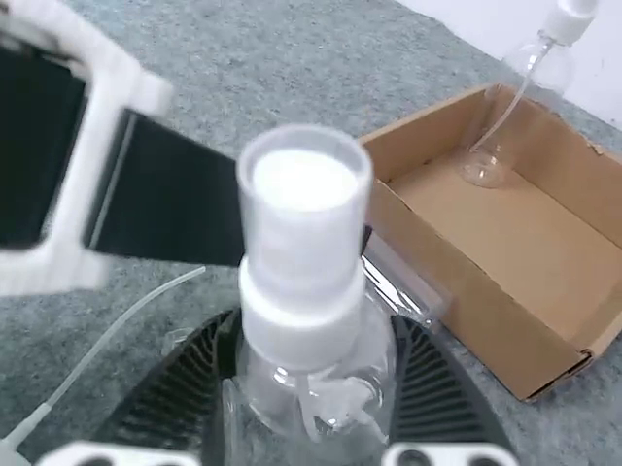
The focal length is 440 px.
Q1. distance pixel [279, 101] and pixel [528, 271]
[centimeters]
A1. Looks like 20.7 centimeters.

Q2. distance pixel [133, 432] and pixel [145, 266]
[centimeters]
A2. Looks like 15.8 centimeters.

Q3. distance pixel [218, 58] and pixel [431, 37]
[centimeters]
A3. Looks like 22.5 centimeters.

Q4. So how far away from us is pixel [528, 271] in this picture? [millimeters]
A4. 267 millimeters.

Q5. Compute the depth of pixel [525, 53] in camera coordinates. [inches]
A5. It's 10.3 inches away.

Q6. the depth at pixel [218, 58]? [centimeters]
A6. The depth is 35.2 centimeters.

